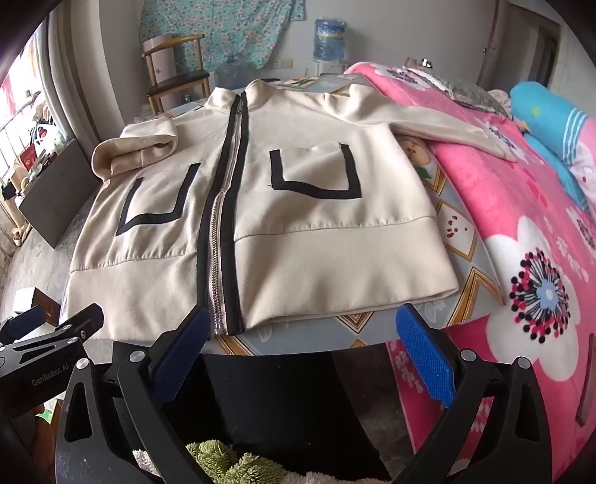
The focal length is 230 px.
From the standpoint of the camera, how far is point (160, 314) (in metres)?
0.18

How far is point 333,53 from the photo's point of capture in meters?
1.33

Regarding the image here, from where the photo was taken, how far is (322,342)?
185 mm

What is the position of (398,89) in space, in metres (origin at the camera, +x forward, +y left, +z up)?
(0.504, -0.267, 0.440)

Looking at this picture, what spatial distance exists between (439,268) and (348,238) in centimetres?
9.8

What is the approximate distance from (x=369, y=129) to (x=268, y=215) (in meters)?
0.26

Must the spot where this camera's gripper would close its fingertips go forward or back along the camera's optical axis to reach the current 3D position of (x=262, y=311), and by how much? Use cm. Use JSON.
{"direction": "forward", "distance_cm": 5.5}

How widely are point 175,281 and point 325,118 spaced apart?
1.250 feet

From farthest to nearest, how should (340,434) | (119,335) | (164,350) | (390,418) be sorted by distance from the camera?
(390,418)
(340,434)
(119,335)
(164,350)

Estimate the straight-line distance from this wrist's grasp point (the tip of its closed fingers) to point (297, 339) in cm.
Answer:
7.4

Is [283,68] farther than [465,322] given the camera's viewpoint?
Yes

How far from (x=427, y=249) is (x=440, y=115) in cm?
41.4

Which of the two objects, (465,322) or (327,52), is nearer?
(465,322)

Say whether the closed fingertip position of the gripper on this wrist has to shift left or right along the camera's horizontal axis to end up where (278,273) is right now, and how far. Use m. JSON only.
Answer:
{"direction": "left", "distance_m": 0.024}

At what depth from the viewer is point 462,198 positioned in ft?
1.01

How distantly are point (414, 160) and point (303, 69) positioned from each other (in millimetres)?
1900

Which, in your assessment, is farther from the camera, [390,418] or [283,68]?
[283,68]

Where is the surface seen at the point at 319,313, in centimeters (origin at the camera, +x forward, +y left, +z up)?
(18.7, -1.2, -5.8)

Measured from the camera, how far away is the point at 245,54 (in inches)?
52.88

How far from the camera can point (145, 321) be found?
0.576 ft

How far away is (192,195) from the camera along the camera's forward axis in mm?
257

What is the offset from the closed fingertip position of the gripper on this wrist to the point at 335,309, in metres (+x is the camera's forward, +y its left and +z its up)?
(0.060, -0.025, -0.020)

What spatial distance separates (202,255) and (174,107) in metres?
1.88

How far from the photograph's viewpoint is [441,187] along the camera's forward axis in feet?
0.89

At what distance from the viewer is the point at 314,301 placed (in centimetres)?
19.1

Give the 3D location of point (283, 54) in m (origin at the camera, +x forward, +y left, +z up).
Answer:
(1.431, 0.176, 1.597)

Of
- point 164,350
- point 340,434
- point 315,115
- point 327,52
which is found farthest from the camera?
point 327,52
